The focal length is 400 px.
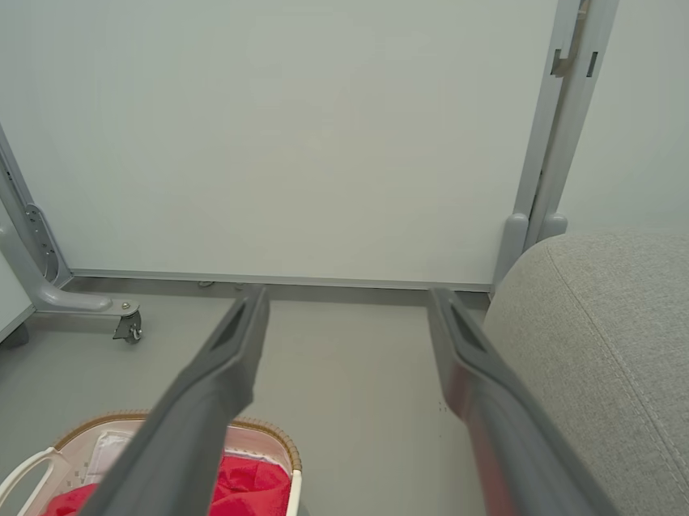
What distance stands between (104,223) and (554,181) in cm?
87.6

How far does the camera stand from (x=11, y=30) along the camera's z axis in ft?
2.12

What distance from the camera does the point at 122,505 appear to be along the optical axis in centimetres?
5.2

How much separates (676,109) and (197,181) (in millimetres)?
809

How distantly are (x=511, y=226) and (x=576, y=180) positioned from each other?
0.13m

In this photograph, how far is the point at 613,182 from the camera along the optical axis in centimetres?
69.6

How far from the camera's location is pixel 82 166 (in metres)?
0.76

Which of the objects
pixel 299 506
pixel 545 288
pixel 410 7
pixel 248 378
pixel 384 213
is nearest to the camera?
pixel 248 378

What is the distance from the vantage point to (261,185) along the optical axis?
0.75 m

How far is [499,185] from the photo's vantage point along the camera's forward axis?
0.72 metres

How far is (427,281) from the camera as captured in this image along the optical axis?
0.83 meters

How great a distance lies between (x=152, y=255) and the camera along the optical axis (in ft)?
2.78

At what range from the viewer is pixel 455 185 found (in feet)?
2.38

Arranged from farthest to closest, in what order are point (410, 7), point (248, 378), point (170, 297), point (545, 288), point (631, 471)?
point (170, 297) > point (410, 7) > point (545, 288) > point (631, 471) > point (248, 378)

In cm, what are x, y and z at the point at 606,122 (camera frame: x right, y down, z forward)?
(41.8, -21.6, 65.1)

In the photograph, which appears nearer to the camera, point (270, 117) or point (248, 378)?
point (248, 378)

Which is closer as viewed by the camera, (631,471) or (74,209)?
(631,471)

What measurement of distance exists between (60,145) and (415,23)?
0.67 m

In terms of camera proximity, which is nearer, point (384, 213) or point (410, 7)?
point (410, 7)

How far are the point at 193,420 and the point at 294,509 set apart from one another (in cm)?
35.1

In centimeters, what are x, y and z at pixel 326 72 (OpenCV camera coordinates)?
(-2.8, -29.2, 65.1)

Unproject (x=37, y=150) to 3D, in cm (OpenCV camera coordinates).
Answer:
(-58.7, -20.7, 75.1)

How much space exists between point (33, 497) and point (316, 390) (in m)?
0.42
